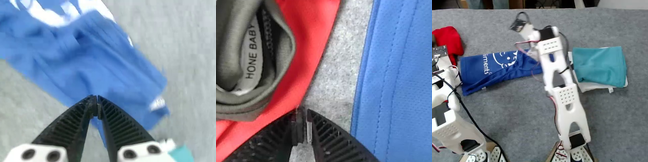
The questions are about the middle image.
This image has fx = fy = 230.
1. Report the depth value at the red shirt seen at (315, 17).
Depth: 11.6 centimetres.
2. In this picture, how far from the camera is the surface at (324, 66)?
Estimated at 12.2 centimetres.
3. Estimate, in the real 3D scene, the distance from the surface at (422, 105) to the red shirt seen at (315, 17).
About 7.1 centimetres apart.
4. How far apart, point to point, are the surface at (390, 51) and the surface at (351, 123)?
The distance is about 4.2 centimetres.
